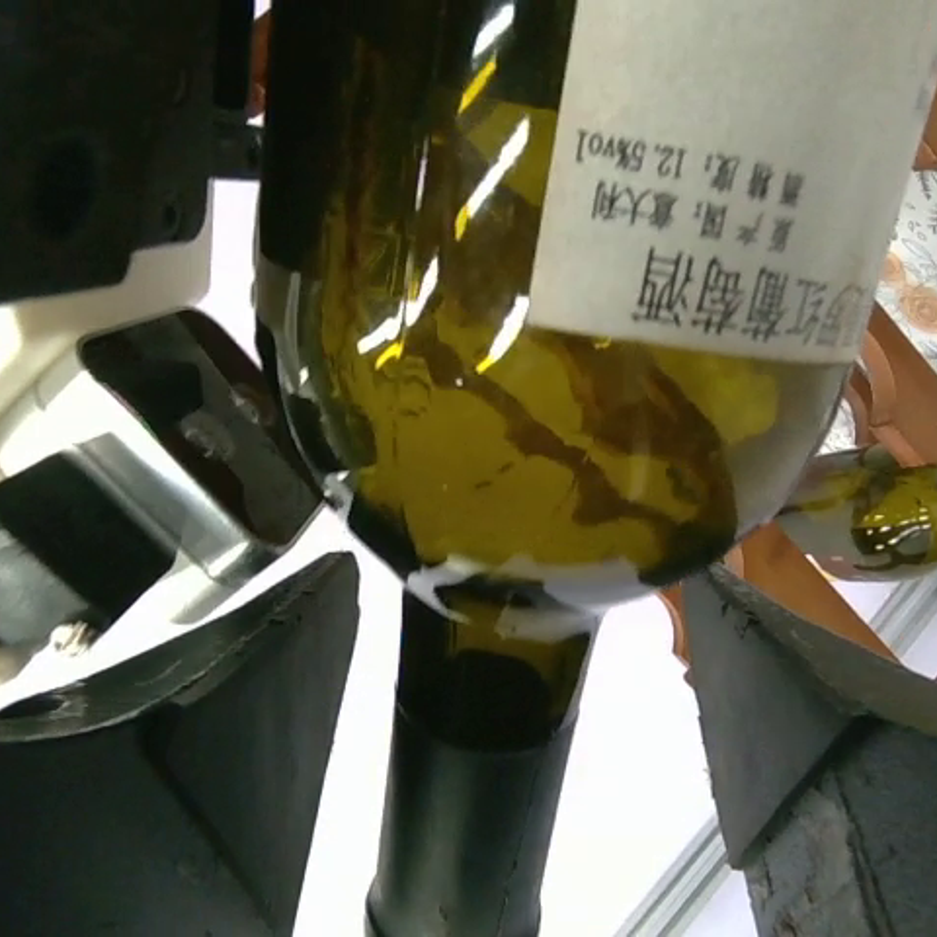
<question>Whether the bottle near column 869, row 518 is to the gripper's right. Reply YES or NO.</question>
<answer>YES.</answer>
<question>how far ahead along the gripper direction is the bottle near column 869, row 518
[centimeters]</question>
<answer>15.3 centimeters from the fingertips.</answer>
